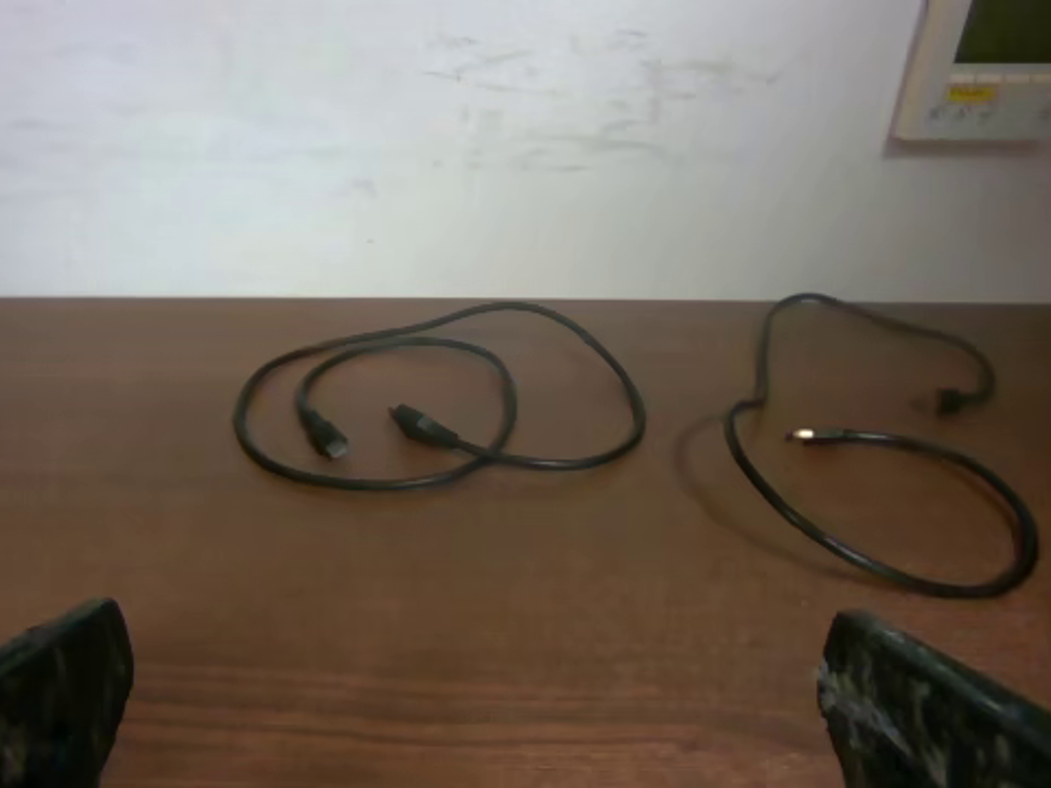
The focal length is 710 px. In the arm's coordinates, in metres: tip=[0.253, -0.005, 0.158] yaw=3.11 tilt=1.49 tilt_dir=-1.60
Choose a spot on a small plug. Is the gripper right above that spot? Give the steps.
Small plug: pixel (421, 427)
Going straight down, the gripper lands: below the picture
Offset right in the picture ≈ -0.040 m
Offset up in the picture ≈ 0.302 m
Picture right, in the arm's axes = (cos(yaw), sin(yaw)) = (cos(3.11), sin(3.11)) = (-1.000, 0.032)
Picture up, in the arm's axes = (-sin(yaw), cos(yaw)) = (-0.032, -1.000)
Move = offset right * picture right + offset up * picture up = -0.040 * (-1.000, 0.032) + 0.302 * (-0.032, -1.000) = (0.030, -0.303) m
Target = tip + move = (0.253, -0.005) + (0.030, -0.303) = (0.283, -0.308) m
Length of the move = sqrt(0.030^2 + (-0.303)^2) = 0.304 m
Lined up (within 0.02 m)? 0.304 >= 0.02, so no
